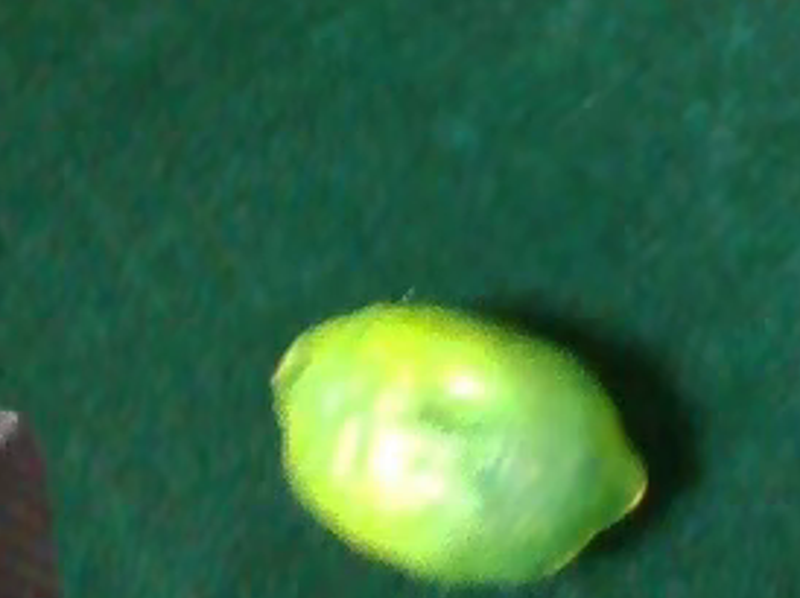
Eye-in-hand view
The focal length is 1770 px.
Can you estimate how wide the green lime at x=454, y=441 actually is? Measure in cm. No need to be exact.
Just about 6 cm.

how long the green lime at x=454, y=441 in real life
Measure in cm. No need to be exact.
Around 9 cm long.

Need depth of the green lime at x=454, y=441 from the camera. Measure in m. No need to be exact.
Roughly 0.40 m.

